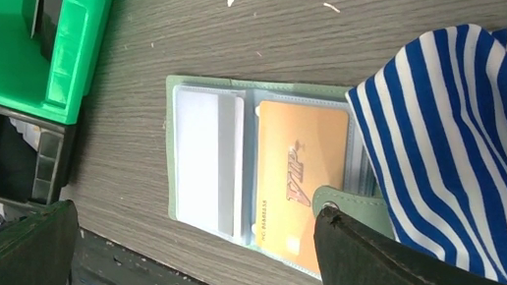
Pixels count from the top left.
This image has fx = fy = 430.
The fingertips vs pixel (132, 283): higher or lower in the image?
higher
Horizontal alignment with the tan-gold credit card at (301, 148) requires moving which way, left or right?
right
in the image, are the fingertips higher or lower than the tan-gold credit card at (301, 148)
lower
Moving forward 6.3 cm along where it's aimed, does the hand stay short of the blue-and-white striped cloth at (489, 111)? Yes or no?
no
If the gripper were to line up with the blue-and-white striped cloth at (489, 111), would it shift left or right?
right
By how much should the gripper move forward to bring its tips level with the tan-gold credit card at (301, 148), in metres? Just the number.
0.06
